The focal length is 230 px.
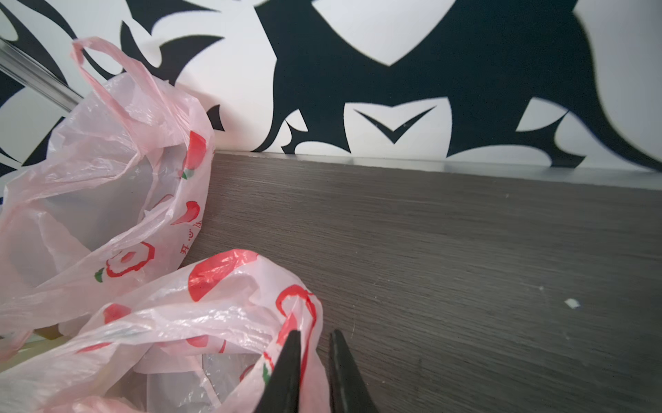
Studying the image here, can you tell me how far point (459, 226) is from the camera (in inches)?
9.55

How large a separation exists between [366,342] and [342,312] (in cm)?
3.5

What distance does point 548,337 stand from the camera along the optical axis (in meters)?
0.184

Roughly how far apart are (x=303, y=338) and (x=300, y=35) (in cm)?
23.6

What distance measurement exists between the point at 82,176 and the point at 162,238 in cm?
14.0

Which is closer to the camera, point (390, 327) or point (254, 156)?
point (390, 327)

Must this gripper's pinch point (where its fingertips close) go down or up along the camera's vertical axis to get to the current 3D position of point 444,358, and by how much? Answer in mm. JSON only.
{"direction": "down", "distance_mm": 72}

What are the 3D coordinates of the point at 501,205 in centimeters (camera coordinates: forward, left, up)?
(23.7, -18.4, 0.2)

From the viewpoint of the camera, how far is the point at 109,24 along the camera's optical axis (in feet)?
0.907

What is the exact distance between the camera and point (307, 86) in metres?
0.259

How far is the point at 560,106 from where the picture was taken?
0.197m

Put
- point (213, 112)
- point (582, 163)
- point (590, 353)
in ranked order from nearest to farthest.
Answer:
point (590, 353) < point (582, 163) < point (213, 112)

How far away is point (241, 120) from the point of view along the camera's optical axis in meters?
0.344

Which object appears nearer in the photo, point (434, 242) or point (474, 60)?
point (474, 60)

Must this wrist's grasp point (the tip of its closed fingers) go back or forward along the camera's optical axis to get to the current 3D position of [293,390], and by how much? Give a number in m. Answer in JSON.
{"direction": "back", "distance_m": 0.030}

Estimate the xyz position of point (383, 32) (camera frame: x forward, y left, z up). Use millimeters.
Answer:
(195, -52, 137)

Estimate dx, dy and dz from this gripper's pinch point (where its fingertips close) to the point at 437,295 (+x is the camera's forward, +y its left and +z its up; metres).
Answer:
(0.127, -0.110, -0.028)

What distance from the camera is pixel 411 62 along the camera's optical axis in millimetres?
206

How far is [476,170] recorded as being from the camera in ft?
0.855

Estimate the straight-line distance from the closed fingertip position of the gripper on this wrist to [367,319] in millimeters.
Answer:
157

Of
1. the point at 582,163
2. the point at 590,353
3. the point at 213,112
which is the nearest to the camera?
the point at 590,353

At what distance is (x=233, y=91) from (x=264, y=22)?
4.01 inches

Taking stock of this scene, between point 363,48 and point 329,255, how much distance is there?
0.202 metres

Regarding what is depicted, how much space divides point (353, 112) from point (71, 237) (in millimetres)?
363

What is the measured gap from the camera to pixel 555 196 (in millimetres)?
223

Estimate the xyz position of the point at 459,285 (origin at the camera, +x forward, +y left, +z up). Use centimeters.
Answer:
(21.9, -13.0, -6.9)

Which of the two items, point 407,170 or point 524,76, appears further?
point 407,170
